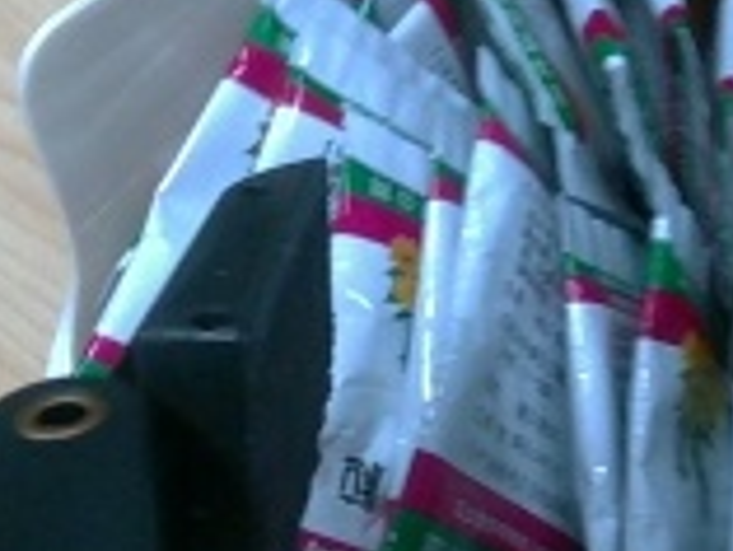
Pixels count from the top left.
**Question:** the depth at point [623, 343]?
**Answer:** 136 mm.

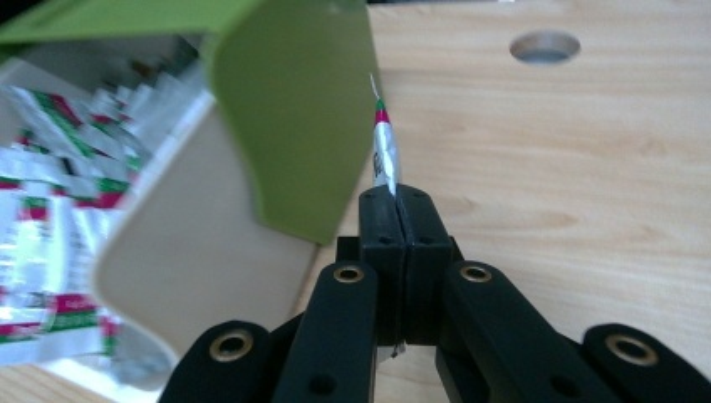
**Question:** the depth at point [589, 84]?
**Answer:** 247 mm.

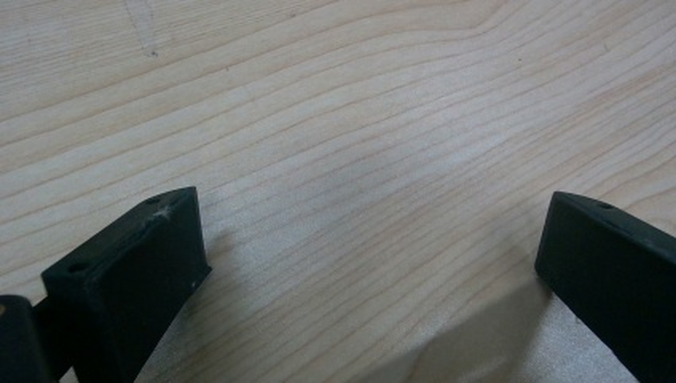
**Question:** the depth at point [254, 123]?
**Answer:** 117 mm.

